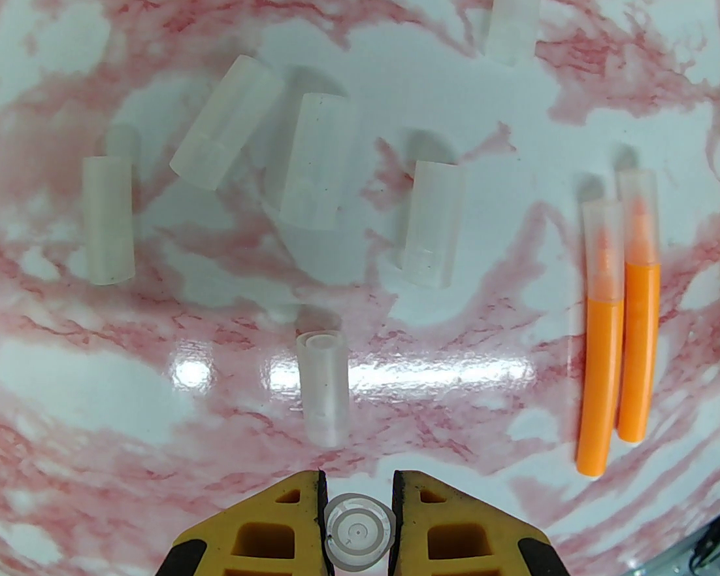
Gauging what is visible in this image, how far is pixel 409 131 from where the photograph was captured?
124 mm

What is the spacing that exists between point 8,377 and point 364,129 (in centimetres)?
15.7

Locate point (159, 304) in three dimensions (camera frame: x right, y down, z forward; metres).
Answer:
(-0.061, 0.006, 0.126)

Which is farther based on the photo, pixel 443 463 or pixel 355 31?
pixel 443 463

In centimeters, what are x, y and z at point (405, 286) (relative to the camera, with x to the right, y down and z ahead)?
(1.4, -0.1, 13.9)

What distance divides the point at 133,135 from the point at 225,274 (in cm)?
5.0

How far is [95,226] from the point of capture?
0.361 ft

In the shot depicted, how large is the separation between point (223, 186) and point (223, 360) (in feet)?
0.18

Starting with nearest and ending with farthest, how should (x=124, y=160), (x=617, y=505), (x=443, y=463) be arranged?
(x=124, y=160), (x=443, y=463), (x=617, y=505)

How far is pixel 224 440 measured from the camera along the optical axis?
145 millimetres

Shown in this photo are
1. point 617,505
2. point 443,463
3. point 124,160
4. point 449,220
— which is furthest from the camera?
point 617,505

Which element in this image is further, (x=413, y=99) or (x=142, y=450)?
(x=142, y=450)

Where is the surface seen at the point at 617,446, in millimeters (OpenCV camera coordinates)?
(135, 84, 190)

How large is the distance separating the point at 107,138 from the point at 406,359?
0.12 metres

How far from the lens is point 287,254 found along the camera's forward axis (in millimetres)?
129

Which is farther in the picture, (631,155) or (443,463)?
(443,463)

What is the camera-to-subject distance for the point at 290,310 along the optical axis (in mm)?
134

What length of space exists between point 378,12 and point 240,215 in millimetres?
73

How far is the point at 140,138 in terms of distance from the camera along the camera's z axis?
0.11m

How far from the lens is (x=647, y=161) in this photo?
0.14m

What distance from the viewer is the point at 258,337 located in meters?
0.14

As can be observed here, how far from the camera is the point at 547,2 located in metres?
0.12
